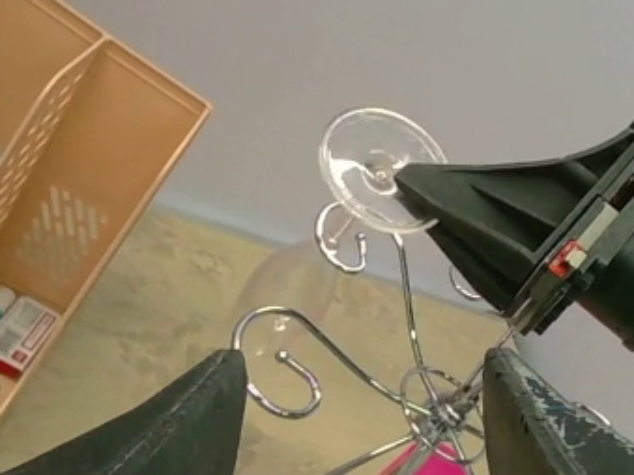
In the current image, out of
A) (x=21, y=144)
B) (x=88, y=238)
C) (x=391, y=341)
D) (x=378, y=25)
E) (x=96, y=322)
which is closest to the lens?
(x=21, y=144)

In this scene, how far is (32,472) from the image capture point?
0.09 meters

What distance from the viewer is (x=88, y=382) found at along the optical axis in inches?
25.55

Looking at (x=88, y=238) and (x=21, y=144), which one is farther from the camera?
(x=88, y=238)

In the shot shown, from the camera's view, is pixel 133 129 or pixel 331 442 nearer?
pixel 133 129

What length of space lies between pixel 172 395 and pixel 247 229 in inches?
31.55

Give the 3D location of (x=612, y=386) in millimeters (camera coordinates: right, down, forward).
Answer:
(419, 211, 988)

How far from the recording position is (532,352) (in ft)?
3.71

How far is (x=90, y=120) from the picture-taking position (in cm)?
53.9

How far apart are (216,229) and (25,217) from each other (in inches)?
11.96

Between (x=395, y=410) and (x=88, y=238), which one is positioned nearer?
(x=88, y=238)

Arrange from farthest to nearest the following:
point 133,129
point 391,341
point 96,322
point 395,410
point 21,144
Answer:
point 391,341 > point 395,410 > point 96,322 > point 133,129 > point 21,144

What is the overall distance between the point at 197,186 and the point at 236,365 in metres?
0.75

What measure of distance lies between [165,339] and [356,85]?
1.100ft

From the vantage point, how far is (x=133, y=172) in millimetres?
557

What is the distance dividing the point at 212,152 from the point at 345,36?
0.664 ft

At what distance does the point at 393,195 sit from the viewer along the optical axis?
34.6 cm

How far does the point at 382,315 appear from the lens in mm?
958

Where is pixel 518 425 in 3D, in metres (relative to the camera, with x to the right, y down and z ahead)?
(0.028, 0.027, 0.100)

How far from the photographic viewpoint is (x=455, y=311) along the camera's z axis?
107.1 cm

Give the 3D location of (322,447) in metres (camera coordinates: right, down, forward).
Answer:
(0.007, 0.215, 0.747)

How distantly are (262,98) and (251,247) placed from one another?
0.19 m

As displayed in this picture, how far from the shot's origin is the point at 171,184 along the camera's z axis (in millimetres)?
861
